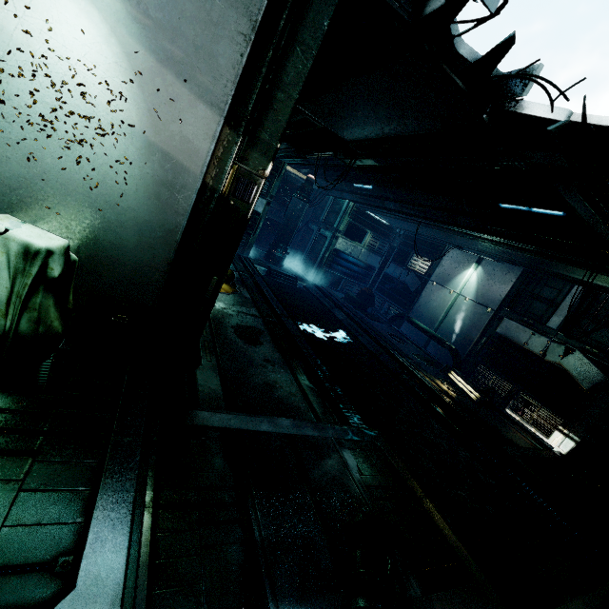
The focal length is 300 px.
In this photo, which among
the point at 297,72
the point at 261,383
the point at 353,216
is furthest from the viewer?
the point at 353,216

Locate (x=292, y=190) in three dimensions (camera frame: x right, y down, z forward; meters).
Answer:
(-0.66, -6.35, 17.00)

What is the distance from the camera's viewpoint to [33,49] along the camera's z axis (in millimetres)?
1883

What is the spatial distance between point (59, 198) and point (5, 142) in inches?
16.0

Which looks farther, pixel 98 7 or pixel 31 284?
pixel 98 7

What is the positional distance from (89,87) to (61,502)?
2.51m

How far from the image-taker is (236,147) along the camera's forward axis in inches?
97.9

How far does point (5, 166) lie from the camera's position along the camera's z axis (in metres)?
2.05

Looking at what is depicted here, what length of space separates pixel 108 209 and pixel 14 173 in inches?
22.0

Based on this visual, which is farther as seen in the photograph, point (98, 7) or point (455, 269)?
point (455, 269)

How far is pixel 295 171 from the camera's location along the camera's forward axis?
16.4 meters

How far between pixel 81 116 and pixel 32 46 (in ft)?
1.41

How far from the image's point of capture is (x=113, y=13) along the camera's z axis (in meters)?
1.94

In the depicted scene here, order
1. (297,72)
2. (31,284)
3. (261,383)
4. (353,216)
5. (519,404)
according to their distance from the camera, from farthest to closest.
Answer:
(353,216) → (519,404) → (261,383) → (297,72) → (31,284)

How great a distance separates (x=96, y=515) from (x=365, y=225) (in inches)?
609

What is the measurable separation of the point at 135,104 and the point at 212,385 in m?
3.19

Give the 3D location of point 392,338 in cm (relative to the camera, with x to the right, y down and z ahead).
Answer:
(349, 134, 1208)

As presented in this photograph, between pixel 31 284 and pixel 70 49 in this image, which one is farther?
pixel 70 49

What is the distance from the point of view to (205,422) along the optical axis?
133 inches

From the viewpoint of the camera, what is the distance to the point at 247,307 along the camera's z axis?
25.3 feet

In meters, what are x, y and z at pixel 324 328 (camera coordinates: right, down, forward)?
(0.75, 0.93, 11.70)

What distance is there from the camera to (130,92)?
6.96 feet

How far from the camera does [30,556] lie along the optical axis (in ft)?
4.28
